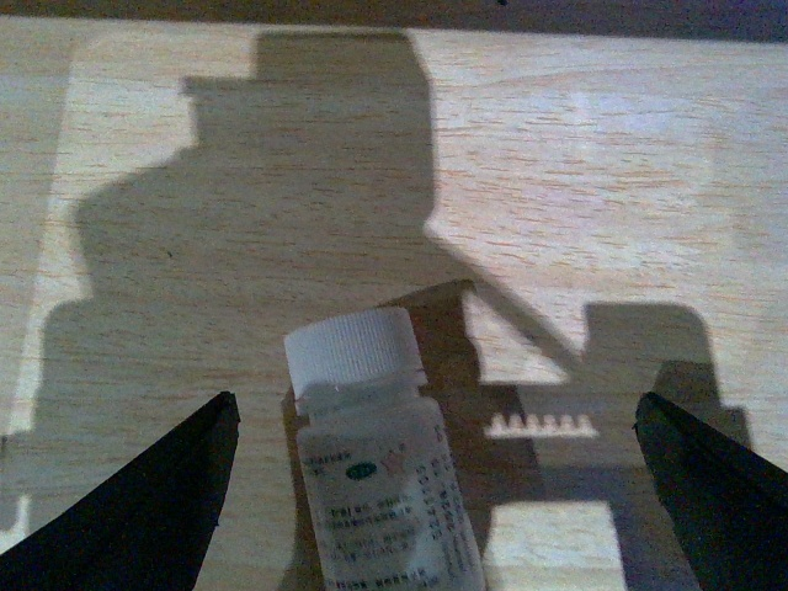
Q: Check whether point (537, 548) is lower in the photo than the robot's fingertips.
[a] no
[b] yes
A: b
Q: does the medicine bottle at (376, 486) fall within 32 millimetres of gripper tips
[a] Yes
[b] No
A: a
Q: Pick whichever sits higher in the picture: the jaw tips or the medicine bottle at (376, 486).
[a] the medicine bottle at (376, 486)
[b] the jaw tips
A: b
